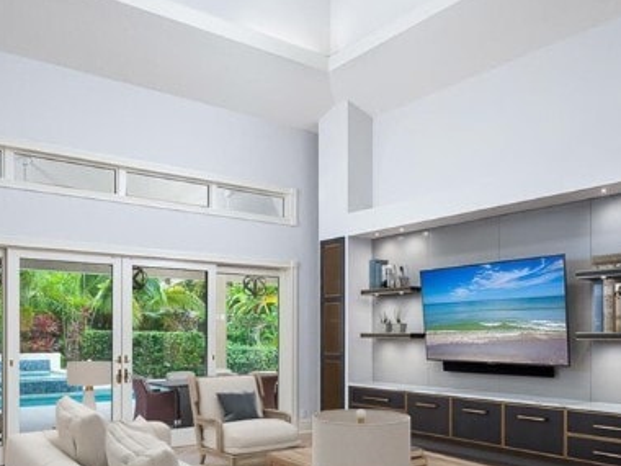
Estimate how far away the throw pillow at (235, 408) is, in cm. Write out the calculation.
Opposite edges: (219, 407), (258, 407)
True span ≈ 34.1 cm
Span in pixels = 258 - 219 = 39 px
Focal length ≈ 720 px
Depth = focal length · true span / span in pixels = 720 · 34.1 / 39 = 629.5 cm
